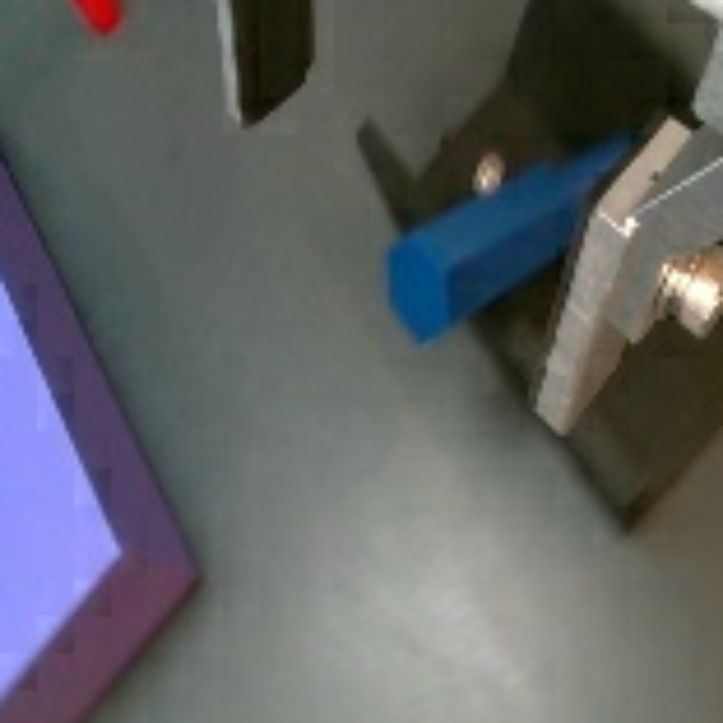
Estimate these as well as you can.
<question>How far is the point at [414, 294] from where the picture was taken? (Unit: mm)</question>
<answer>Roughly 184mm.</answer>
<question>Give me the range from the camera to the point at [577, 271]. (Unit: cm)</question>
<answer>The depth is 11.1cm.</answer>
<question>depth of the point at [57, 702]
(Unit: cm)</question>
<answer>Around 24.8cm.</answer>
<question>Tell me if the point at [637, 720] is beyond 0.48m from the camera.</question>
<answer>nope</answer>
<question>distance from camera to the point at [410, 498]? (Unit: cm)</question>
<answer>That's 25.3cm.</answer>
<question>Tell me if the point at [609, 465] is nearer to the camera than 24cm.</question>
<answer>yep</answer>
